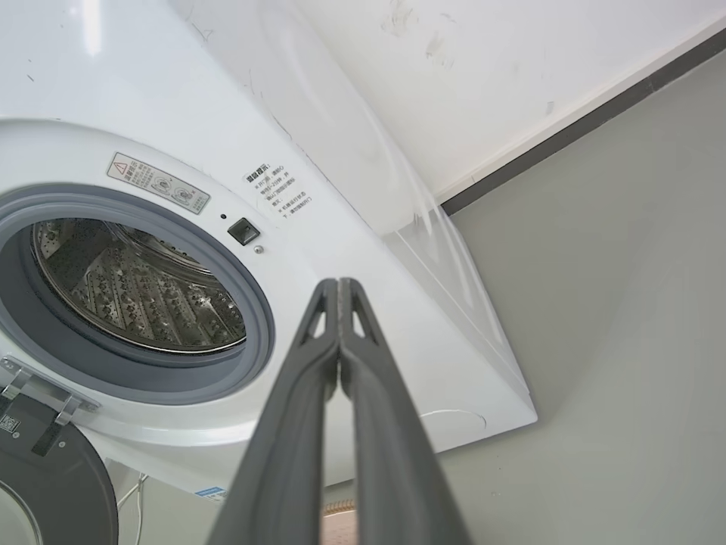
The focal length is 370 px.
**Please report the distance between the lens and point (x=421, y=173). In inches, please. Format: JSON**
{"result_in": 36.7}

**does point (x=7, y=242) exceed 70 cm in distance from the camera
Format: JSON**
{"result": false}

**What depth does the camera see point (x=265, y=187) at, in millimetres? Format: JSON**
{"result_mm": 288}

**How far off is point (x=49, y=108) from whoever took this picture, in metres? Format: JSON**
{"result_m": 0.243}

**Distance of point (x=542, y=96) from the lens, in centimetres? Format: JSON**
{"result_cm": 81.7}

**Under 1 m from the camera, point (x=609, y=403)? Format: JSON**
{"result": true}

